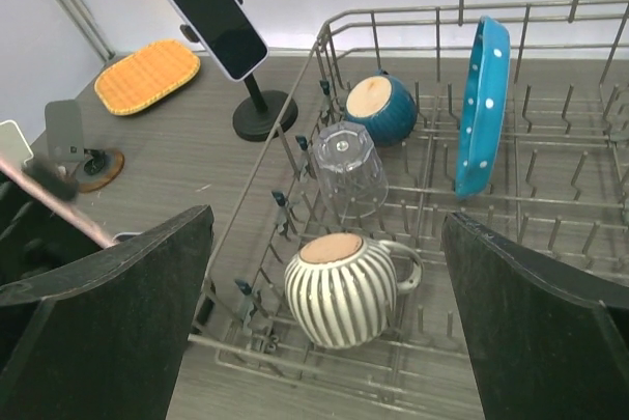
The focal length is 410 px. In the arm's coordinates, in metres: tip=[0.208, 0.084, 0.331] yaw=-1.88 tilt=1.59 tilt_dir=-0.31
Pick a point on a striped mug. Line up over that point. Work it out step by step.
Striped mug: at (344, 287)
Where the gripper would land: (399, 402)
Error right in the image ≈ -0.026 m
Error up in the image ≈ 0.057 m
Image right, in the arm's axes = (cos(yaw), sin(yaw)) = (cos(-1.88), sin(-1.88)) = (-0.304, -0.953)
Image up, in the arm's axes = (-sin(yaw), cos(yaw)) = (0.953, -0.304)
Move = error right × image right + error up × image up = -0.026 × (-0.304, -0.953) + 0.057 × (0.953, -0.304) = (0.062, 0.007) m
Goal = tip + move = (0.208, 0.084) + (0.062, 0.007) = (0.270, 0.091) m
Length of the move = √(0.062² + 0.007²) = 0.062 m
Already lined up (within 0.02 m)? 0.062 ≥ 0.02, so no
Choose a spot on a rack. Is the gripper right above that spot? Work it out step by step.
Rack: at (574, 191)
Where the gripper would land: (399, 402)
Error right in the image ≈ 0.231 m
Error up in the image ≈ 0.212 m
Image right, in the arm's axes = (cos(yaw), sin(yaw)) = (cos(-1.88), sin(-1.88)) = (-0.304, -0.953)
Image up, in the arm's axes = (-sin(yaw), cos(yaw)) = (0.953, -0.304)
Move = error right × image right + error up × image up = 0.231 × (-0.304, -0.953) + 0.212 × (0.953, -0.304) = (0.132, -0.285) m
Goal = tip + move = (0.208, 0.084) + (0.132, -0.285) = (0.340, -0.201) m
Length of the move = √(0.132² + (-0.285)²) = 0.314 m
Lined up (within 0.02 m)? 0.314 ≥ 0.02, so no
